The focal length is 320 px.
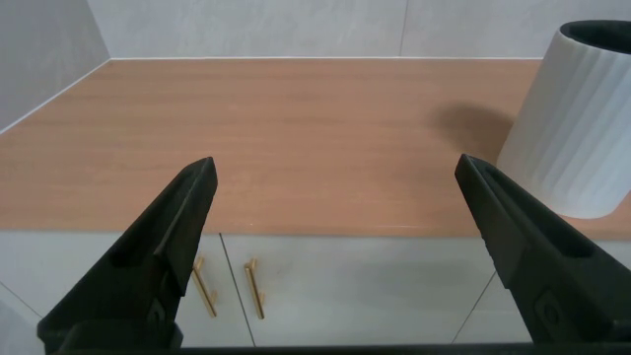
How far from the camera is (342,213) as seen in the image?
0.42 m

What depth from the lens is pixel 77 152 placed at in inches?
20.95

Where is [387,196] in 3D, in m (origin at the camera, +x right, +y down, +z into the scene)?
(0.099, 0.021, 0.440)

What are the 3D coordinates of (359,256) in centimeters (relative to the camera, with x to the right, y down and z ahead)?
(5.8, 10.1, 42.6)

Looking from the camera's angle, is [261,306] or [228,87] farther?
[228,87]

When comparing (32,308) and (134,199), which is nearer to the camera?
(134,199)

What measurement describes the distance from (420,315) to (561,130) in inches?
14.77

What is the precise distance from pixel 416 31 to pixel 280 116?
448 millimetres

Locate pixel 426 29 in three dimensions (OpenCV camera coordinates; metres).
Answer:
(0.276, -0.378, 0.790)

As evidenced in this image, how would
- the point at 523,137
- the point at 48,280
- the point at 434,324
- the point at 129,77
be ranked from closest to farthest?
the point at 523,137
the point at 48,280
the point at 434,324
the point at 129,77

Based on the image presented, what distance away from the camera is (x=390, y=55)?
2.744 feet

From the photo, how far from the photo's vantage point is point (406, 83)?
2.348ft

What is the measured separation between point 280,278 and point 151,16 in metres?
0.73

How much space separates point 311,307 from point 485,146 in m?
0.40

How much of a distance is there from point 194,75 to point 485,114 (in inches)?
25.68

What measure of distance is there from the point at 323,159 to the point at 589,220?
0.36 m

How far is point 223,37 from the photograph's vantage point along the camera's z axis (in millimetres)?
819

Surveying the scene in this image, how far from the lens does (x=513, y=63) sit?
81.2cm

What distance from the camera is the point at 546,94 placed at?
0.35 m

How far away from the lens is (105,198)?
446 millimetres

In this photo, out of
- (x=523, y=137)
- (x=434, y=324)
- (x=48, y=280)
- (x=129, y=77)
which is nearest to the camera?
(x=523, y=137)

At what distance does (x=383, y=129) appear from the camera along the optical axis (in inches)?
22.39
